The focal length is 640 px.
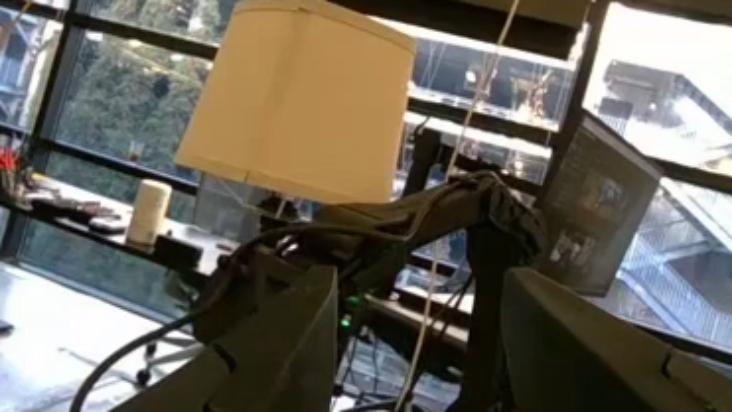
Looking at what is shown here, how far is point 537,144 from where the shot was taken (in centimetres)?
348.6

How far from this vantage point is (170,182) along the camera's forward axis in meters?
3.998

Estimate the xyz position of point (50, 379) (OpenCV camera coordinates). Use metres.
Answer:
(-1.405, 0.771, 2.838)

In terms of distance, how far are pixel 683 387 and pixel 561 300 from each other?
2.6 centimetres

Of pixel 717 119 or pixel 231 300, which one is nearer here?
pixel 231 300

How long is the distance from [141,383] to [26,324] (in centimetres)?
77.3

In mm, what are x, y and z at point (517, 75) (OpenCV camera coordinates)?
(837, -720, 3512)

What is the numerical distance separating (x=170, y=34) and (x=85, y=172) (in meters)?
1.057

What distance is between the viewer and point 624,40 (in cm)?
342.3

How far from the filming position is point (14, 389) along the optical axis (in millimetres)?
2646

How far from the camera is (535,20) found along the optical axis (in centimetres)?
347.2

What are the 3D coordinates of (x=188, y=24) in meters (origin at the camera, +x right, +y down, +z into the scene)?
(-1.124, -1.149, 3.985)

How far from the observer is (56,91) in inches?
165.29

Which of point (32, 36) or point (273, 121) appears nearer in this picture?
point (273, 121)

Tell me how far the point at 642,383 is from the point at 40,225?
4.545 metres

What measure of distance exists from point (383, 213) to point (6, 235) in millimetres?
4329

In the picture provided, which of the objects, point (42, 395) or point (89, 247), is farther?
point (89, 247)

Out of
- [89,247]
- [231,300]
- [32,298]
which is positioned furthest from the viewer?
[89,247]

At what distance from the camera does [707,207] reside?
11.098 ft

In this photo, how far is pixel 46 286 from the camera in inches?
154.29

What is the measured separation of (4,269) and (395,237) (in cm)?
420.2

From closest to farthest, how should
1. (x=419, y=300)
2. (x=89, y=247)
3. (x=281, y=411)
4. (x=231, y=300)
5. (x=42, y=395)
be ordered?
(x=281, y=411), (x=231, y=300), (x=419, y=300), (x=42, y=395), (x=89, y=247)

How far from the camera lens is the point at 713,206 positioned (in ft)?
11.071
